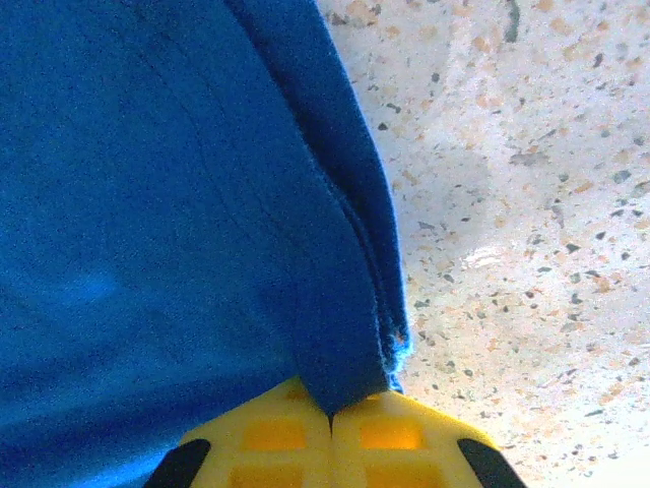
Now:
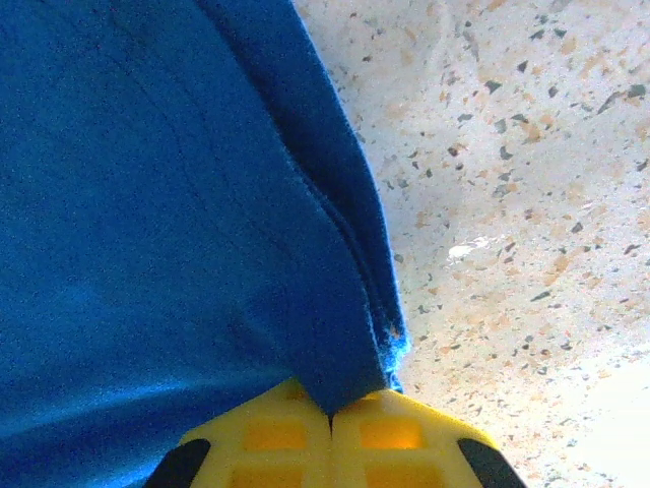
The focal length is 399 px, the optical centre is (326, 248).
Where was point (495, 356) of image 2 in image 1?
[545, 457]
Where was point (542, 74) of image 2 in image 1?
[618, 242]
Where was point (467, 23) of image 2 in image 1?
[557, 200]
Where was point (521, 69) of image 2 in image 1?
[599, 237]
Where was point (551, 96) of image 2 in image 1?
[624, 259]
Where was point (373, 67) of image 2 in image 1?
[470, 226]
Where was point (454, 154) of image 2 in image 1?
[531, 296]
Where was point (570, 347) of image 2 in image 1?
[617, 457]
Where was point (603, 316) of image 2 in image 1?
out of view
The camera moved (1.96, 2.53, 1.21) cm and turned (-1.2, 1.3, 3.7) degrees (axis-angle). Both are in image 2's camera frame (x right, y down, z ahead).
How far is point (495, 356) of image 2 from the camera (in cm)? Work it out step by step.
In image 1: (545, 457)
Lens distortion: small
Without the rotation = (545, 457) rotated by (1.2, -1.3, -3.7) degrees = (544, 430)
Parallax in y = 430 − 356 = 74 px
Pixels from centre = 430 − 248 = 182 px
Depth = (focal length × move down − pixels from centre × move ahead) / parallax = (399 × 2.53 − 182 × 1.21) / 74 = (1009.47 − 220.22) / 74 = 789.25 / 74 = 10.7 cm
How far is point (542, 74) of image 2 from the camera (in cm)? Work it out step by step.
In image 1: (618, 242)
Lens distortion: small
Without the rotation = (618, 242) rotated by (1.2, -1.3, -3.7) degrees = (603, 216)
Parallax in y = 216 − 74 = 142 px
Pixels from centre = 216 − 248 = -32 px
Depth = (focal length × move down − pixels from centre × move ahead) / parallax = (399 × 2.53 − (-32) × 1.21) / 142 = (1009.47 − (-38.72)) / 142 = 1048.19 / 142 = 7.4 cm
